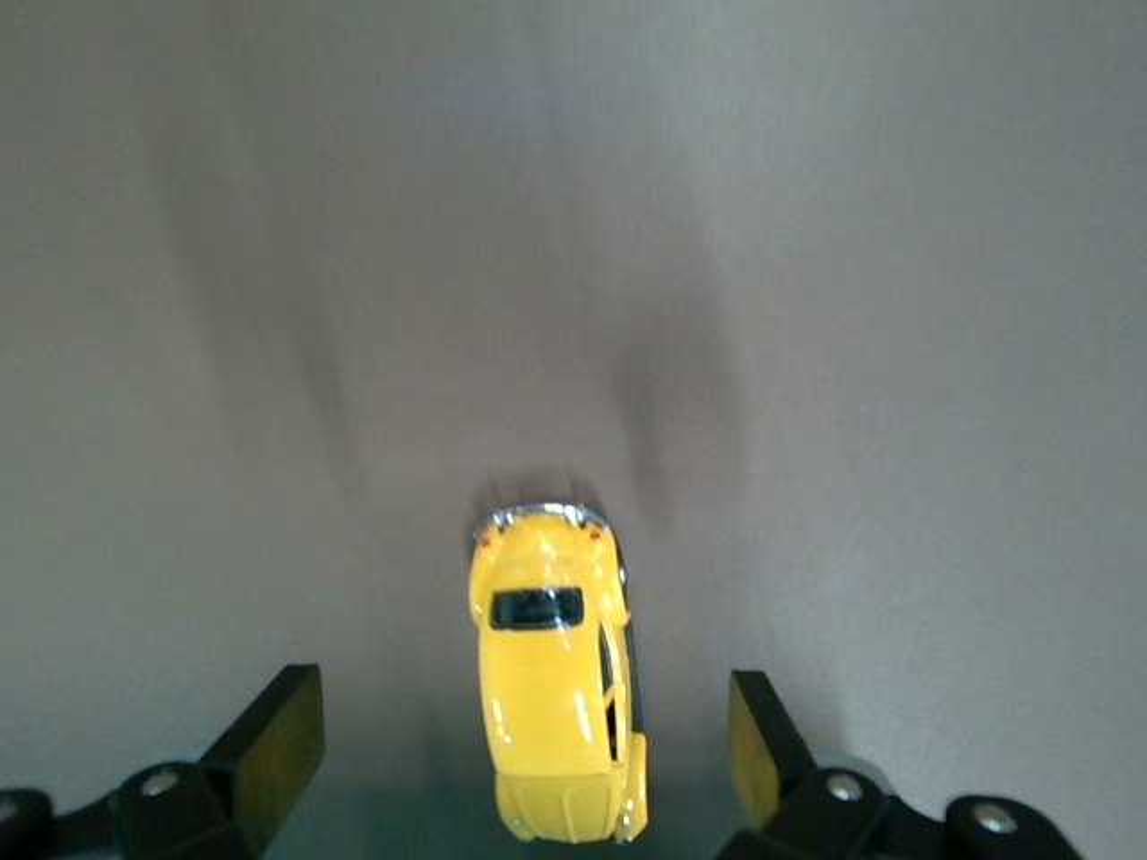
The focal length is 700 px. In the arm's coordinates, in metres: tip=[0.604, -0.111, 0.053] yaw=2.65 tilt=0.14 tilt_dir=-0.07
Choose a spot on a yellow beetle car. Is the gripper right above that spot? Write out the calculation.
Yellow beetle car: at (551, 692)
Going straight down, the gripper lands at: (546, 646)
Error right in the image ~ 0.001 m
Error up in the image ~ -0.013 m
Image right, in the arm's axes = (cos(yaw), sin(yaw)) = (cos(2.65), sin(2.65)) = (-0.882, 0.472)
Image up, in the arm's axes = (-sin(yaw), cos(yaw)) = (-0.472, -0.882)
Move = error right * image right + error up * image up = 0.001 * (-0.882, 0.472) + (-0.013) * (-0.472, -0.882) = (0.005, 0.012) m
Target = tip + move = (0.604, -0.111) + (0.005, 0.012) = (0.609, -0.099) m
Distance to move = sqrt(0.005**2 + 0.012**2) = 0.013 m
Lined up (within 0.02 m)? 0.013 < 0.02, so yes
